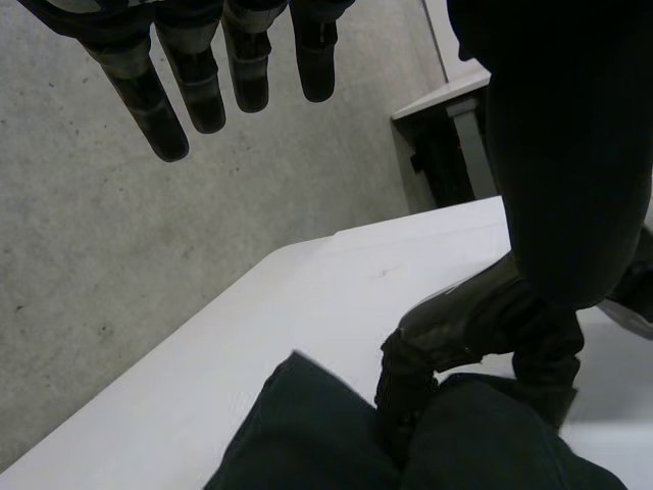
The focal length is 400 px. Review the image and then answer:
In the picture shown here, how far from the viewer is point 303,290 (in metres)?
0.645

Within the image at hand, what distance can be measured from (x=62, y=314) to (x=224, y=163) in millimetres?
449

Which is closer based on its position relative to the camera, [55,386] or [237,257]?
[55,386]

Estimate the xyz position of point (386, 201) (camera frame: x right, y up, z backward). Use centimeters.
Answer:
(22.5, 17.9, -153.5)

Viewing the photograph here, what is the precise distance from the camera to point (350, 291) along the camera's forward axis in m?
0.567

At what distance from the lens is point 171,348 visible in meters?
0.647

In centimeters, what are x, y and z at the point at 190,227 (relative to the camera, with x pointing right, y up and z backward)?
(-27.0, 4.2, -78.8)

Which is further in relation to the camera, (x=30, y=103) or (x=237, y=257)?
(x=237, y=257)

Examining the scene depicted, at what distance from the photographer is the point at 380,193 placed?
4.933ft

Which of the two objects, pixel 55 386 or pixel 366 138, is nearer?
pixel 55 386

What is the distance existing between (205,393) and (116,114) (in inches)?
20.36

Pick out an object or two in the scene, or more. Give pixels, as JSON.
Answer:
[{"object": "cloth", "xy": [307, 440]}]

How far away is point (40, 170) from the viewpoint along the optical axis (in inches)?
23.05

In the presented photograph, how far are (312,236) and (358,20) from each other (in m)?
1.002

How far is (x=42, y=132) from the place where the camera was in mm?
595

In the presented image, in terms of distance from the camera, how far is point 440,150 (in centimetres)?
177.8

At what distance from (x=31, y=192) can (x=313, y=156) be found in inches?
29.40

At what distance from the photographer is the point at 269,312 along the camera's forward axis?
24.21 inches
